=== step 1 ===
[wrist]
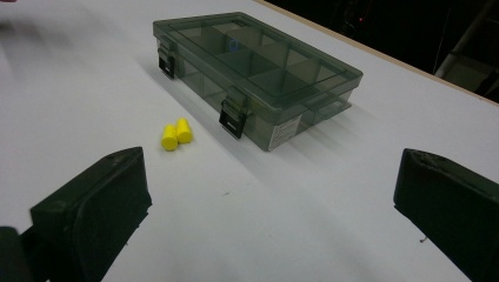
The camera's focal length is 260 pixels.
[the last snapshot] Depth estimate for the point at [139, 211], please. Roughly 81 mm from the viewpoint.
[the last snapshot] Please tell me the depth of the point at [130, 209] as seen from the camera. 76 mm, roughly.
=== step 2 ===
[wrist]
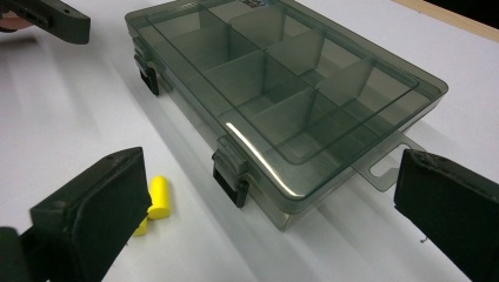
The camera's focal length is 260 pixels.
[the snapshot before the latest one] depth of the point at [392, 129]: Somewhere near 272 mm.
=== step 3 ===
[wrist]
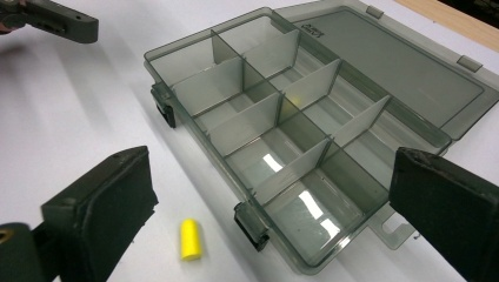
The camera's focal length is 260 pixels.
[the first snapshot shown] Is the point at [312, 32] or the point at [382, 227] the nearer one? I'd say the point at [382, 227].
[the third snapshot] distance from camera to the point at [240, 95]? It's 235 mm away.
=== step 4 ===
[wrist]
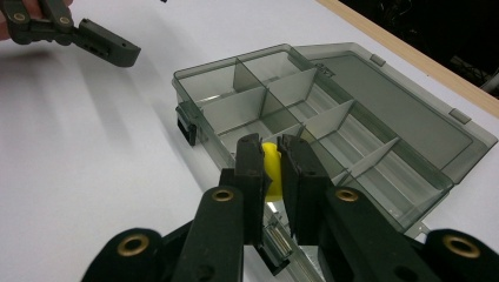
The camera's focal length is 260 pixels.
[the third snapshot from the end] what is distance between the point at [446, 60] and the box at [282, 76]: Best guess: 194 mm.
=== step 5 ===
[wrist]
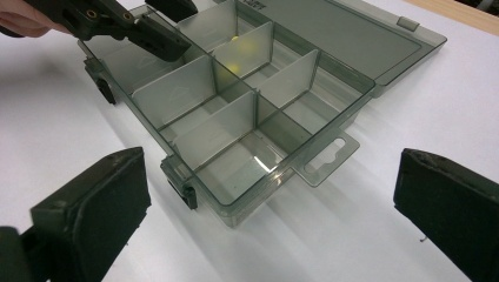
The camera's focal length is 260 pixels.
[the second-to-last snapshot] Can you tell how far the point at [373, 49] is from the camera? I'd say 374 mm.
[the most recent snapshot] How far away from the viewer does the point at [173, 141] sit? Somewhere near 140 mm.
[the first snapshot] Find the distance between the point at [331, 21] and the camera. Looks like 1601 mm.
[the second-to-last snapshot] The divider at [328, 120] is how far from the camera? 224 mm from the camera.
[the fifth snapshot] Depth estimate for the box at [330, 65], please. Looks like 187 mm.
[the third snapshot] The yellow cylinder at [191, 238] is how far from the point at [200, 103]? Approximately 108 mm.
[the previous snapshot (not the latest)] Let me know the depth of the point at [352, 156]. Approximately 237 mm.
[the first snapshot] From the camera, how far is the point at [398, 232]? Roughly 180 mm from the viewpoint.
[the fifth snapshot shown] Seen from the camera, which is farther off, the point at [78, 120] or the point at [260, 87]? The point at [78, 120] is the more distant one.
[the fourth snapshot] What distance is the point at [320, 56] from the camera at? I'd say 318 mm.
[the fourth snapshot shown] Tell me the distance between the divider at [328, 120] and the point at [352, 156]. About 44 mm.
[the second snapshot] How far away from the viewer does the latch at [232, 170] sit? Roughly 131 mm.
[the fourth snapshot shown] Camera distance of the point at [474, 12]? Roughly 1199 mm.
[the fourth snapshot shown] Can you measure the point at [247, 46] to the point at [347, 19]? Somewhere around 254 mm.
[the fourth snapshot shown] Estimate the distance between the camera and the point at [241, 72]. Depth: 243 mm.
